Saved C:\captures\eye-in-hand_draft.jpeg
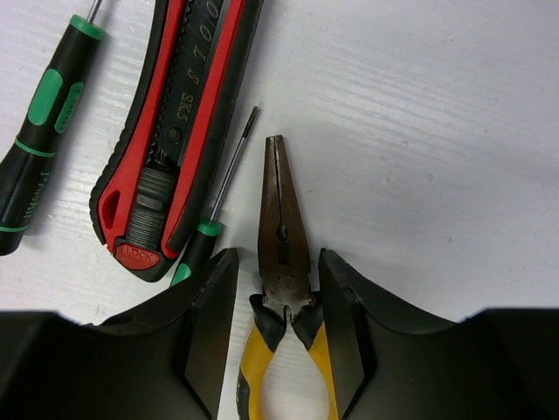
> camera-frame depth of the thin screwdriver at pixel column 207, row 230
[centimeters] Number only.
14
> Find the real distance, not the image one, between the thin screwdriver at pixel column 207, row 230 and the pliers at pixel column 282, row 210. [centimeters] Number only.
3
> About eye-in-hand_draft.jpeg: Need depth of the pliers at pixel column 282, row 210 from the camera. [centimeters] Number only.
13
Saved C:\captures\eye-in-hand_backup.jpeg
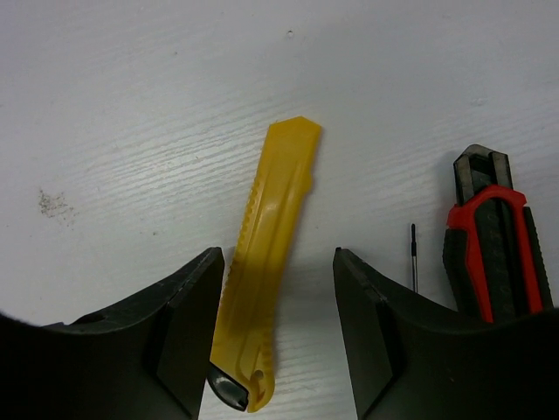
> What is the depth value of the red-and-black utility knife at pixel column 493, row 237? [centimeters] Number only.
13
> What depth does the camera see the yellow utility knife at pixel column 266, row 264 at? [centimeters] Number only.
15
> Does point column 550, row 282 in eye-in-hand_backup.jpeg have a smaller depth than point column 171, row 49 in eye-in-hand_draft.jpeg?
no
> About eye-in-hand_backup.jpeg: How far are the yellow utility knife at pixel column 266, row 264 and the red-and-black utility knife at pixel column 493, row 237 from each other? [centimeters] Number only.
9
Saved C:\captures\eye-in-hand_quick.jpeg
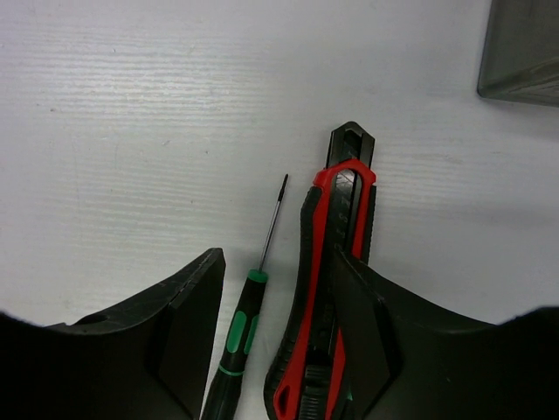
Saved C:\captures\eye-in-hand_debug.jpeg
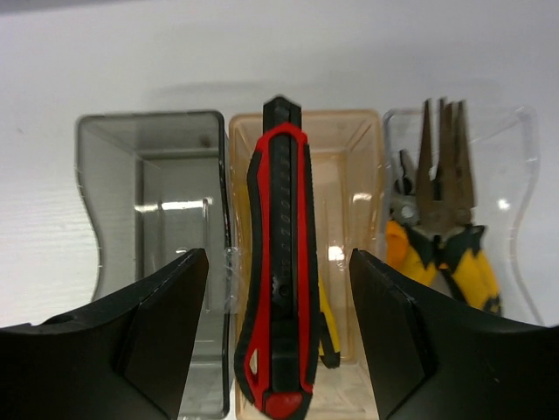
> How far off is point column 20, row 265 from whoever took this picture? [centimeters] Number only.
24
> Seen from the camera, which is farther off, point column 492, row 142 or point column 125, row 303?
point column 492, row 142
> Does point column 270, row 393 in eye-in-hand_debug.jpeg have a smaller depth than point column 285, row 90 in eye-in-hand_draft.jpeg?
no
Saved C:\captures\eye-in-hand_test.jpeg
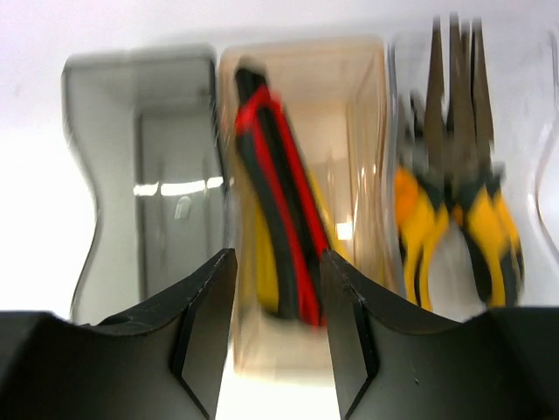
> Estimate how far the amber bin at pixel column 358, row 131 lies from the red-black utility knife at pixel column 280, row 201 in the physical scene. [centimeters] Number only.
8
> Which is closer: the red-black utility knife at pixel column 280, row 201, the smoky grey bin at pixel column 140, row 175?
red-black utility knife
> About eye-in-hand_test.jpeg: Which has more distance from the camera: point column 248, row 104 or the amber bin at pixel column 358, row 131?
amber bin at pixel column 358, row 131
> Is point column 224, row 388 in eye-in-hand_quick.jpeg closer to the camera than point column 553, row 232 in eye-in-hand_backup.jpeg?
no
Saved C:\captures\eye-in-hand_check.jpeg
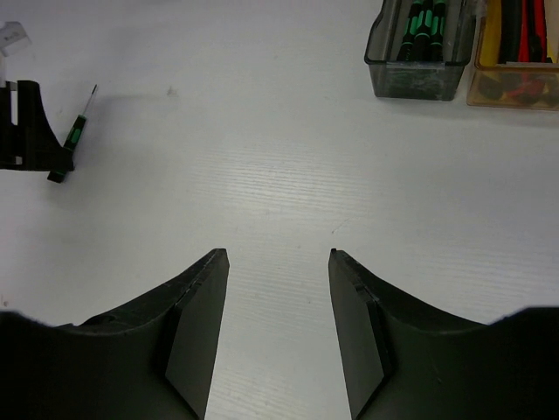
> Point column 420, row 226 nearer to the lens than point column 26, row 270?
yes
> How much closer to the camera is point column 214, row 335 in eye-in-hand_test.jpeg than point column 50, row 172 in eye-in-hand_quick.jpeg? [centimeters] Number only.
6
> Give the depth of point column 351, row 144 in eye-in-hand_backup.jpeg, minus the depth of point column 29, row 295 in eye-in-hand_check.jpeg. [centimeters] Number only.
-29
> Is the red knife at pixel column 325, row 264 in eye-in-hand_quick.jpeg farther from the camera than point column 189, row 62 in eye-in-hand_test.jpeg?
no
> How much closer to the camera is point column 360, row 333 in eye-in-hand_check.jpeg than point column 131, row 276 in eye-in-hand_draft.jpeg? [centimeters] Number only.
7
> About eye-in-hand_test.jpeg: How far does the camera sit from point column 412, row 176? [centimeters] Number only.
18
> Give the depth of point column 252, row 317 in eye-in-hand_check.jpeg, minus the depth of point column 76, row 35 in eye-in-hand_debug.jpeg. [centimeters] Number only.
8
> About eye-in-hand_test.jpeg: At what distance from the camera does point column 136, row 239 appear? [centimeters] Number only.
24
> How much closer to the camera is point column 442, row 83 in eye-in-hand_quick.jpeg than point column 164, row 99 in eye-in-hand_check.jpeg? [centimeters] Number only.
27
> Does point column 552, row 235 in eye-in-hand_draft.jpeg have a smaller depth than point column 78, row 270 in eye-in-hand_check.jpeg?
yes
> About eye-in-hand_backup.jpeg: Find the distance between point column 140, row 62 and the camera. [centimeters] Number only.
16
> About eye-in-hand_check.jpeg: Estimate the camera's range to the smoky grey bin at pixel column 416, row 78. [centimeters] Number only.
30
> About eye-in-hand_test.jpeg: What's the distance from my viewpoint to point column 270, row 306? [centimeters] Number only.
20
